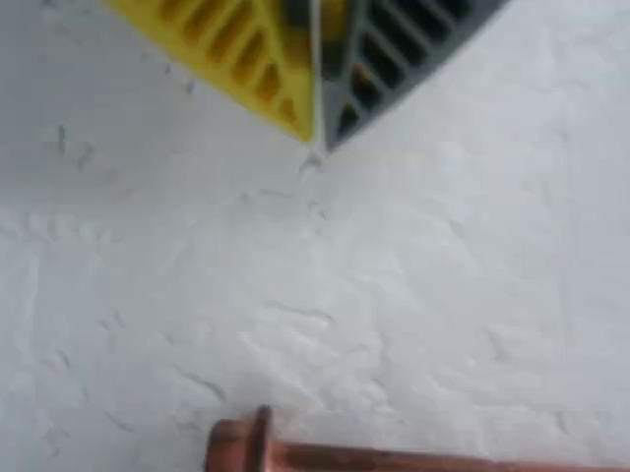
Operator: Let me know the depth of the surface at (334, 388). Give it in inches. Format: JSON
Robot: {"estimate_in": 5.6}
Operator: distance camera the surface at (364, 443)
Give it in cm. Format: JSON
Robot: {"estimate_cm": 13.9}
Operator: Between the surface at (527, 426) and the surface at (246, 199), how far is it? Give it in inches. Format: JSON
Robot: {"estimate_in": 4.5}
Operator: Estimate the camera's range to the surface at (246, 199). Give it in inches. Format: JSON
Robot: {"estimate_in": 5.9}
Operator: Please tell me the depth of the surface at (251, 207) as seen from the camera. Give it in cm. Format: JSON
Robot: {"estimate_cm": 15.0}
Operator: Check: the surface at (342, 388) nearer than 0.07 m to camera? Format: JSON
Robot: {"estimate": false}
